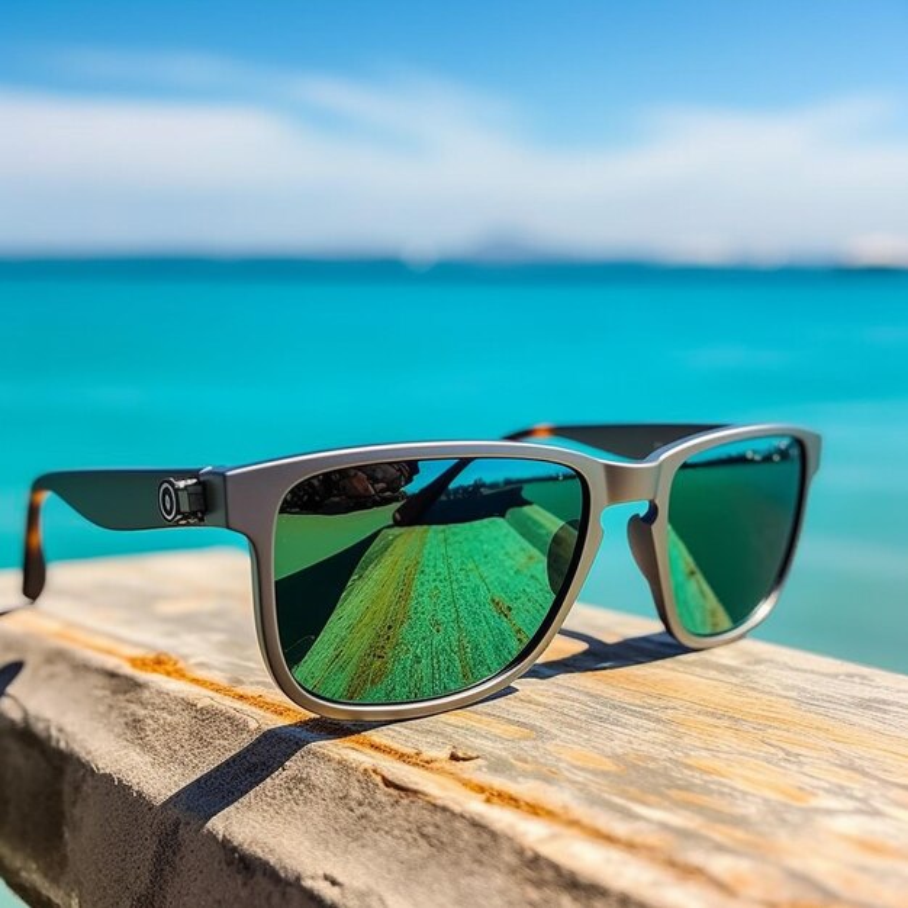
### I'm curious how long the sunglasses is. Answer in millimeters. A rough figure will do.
around 132 millimetres

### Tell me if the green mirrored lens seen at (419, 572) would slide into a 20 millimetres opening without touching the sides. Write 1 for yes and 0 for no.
0

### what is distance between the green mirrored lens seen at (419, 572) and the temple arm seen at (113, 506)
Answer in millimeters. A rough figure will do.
around 55 millimetres

